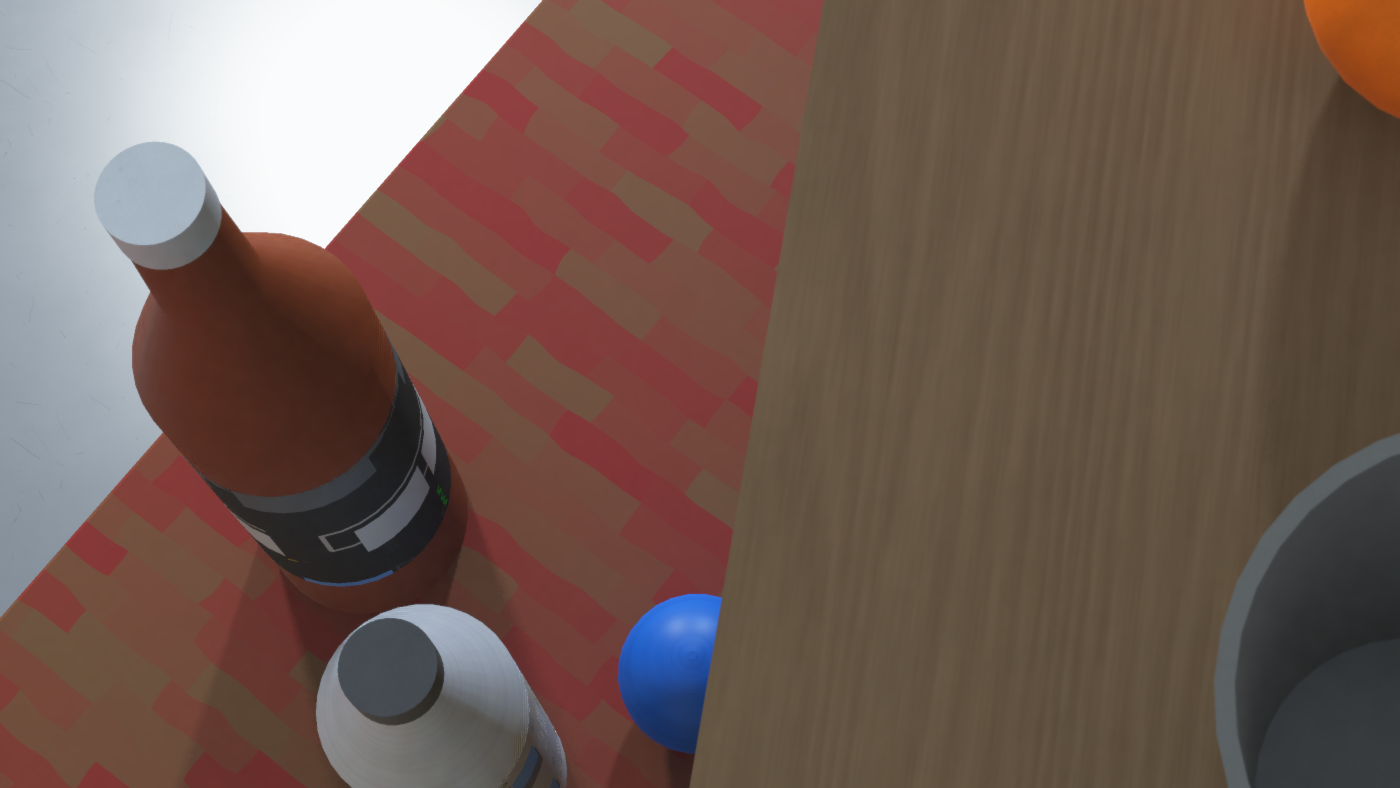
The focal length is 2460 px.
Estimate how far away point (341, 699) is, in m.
0.76
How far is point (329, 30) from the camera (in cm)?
170.5
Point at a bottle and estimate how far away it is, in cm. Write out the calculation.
Position in the image: (433, 707)
Opposite edges: (317, 696), (535, 696)
Apparent span = 535 - 317 = 218 px
Physical span ≈ 7.0 cm
Depth = focal length × physical span / apparent span = 2460 × 7.0 / 218 = 79.0 cm
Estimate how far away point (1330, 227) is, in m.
0.47
